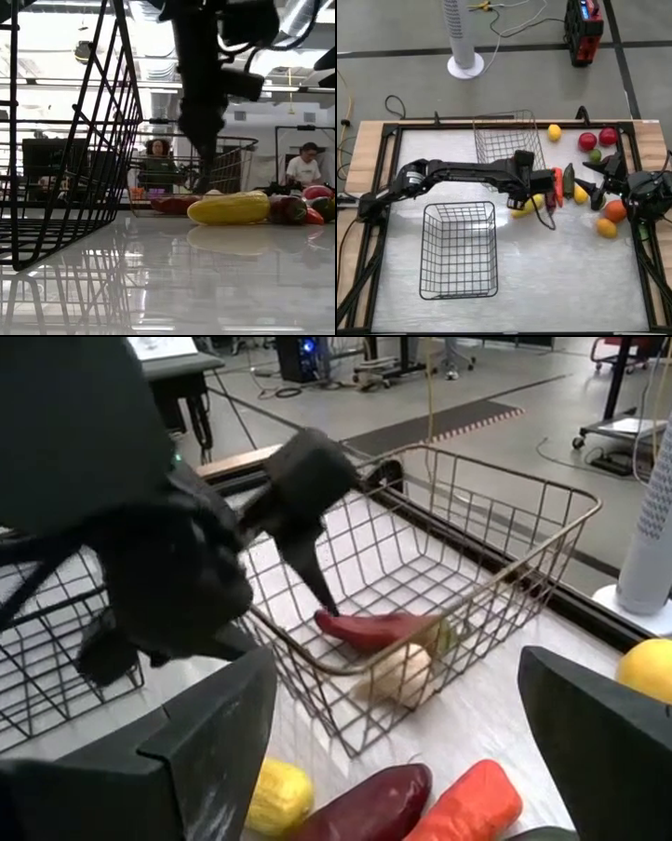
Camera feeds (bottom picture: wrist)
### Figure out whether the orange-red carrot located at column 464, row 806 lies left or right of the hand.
From what I can see, right.

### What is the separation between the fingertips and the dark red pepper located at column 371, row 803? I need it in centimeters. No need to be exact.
It's 21 cm.

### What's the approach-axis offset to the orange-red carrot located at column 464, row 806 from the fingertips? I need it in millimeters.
114 mm or so.

